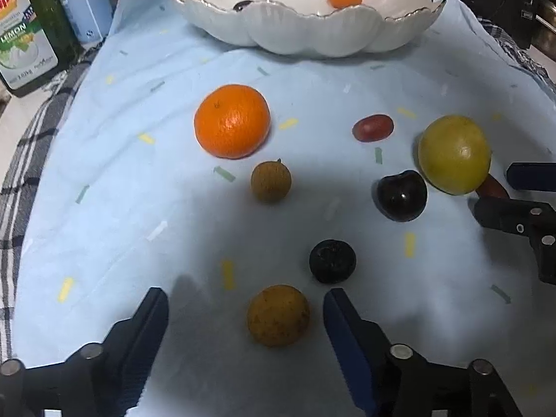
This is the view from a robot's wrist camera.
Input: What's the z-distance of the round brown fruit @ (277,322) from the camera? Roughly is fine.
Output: I'd estimate 112 mm.
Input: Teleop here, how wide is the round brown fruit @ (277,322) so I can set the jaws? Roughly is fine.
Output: I'd put it at 26 mm.
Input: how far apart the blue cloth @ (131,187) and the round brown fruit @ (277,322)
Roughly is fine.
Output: That's roughly 120 mm.
